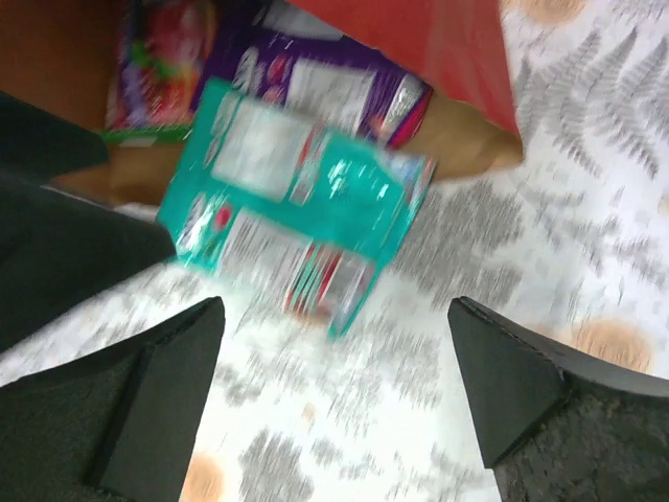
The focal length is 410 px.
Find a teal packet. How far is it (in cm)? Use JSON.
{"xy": [294, 209], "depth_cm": 27.7}
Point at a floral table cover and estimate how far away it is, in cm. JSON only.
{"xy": [556, 241], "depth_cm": 25.3}
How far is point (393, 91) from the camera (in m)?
0.286
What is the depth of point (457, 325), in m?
0.143
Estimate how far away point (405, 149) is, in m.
0.287
